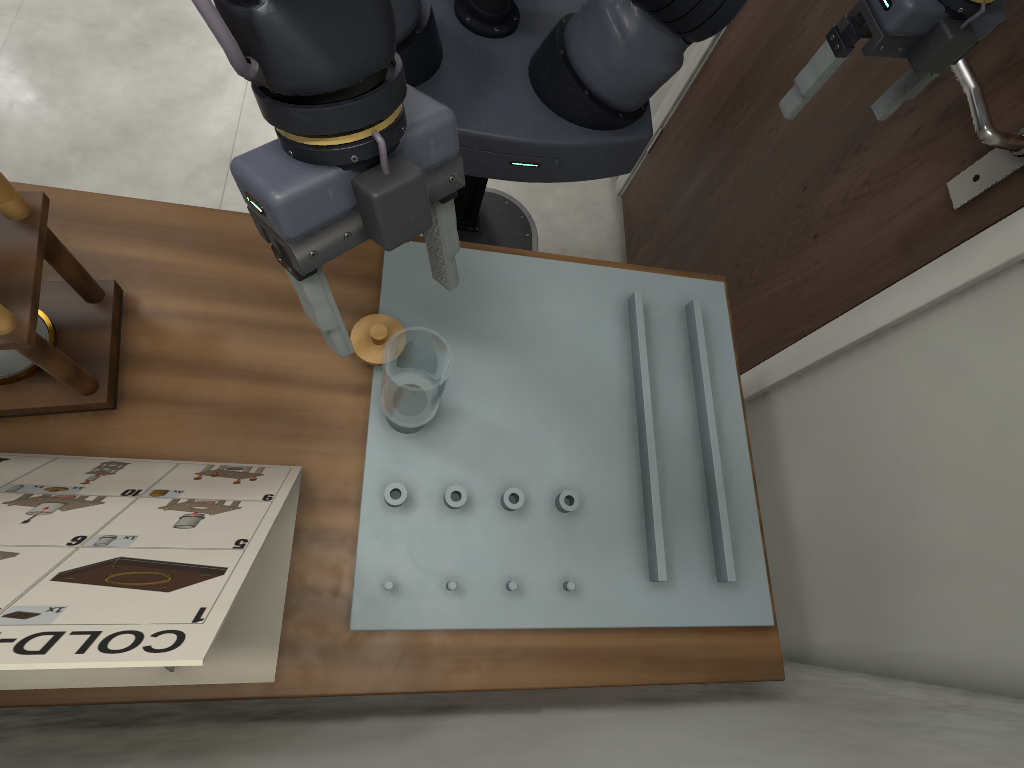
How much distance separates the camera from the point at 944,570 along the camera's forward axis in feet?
2.251

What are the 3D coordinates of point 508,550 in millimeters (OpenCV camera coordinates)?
(-4, 171, 583)

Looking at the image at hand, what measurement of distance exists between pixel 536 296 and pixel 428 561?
0.332 m

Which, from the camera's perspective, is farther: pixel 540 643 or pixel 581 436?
pixel 581 436

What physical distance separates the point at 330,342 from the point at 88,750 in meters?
0.334

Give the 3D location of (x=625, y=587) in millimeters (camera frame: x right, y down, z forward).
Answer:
(119, 214, 597)

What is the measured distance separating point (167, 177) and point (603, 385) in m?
1.408

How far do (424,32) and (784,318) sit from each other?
2.427ft

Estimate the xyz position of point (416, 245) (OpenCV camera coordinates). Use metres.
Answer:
(-0.114, -0.166, 0.680)

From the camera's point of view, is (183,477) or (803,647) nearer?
(183,477)

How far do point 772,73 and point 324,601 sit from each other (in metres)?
1.193

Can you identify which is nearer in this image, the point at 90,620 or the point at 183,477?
the point at 90,620

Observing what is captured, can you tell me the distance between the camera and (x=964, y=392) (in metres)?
0.680

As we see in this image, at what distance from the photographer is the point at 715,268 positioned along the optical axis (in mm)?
1238

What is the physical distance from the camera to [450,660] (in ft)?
1.782

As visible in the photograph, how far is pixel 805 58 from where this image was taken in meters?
1.007

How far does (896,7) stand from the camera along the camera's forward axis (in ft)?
1.499

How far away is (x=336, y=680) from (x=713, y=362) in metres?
0.550

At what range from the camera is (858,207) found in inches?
33.96

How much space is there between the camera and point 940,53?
47.2 cm

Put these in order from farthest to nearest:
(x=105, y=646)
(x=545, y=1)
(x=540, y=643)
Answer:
(x=545, y=1)
(x=540, y=643)
(x=105, y=646)

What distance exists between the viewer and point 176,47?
1.631 meters

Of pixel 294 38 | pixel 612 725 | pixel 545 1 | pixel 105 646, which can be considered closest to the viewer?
pixel 294 38
